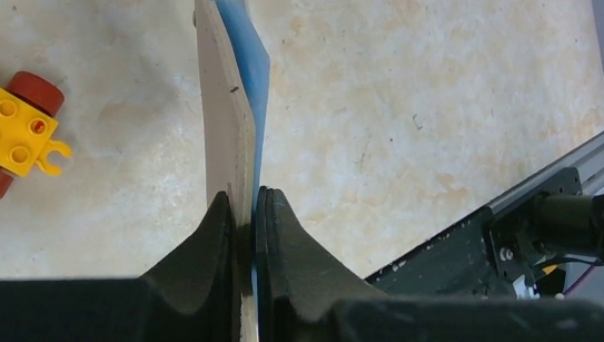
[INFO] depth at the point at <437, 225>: 46.3 centimetres
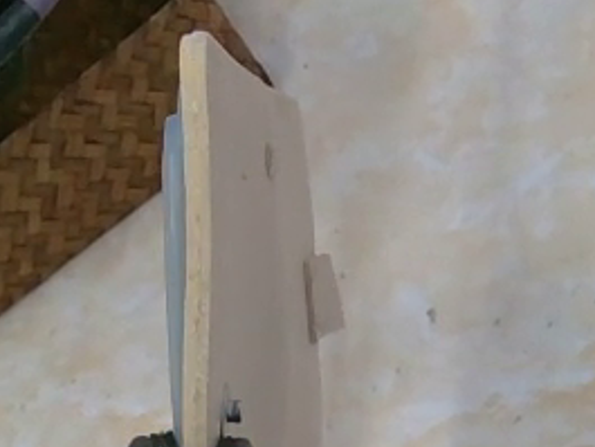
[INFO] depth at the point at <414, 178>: 41.9 centimetres
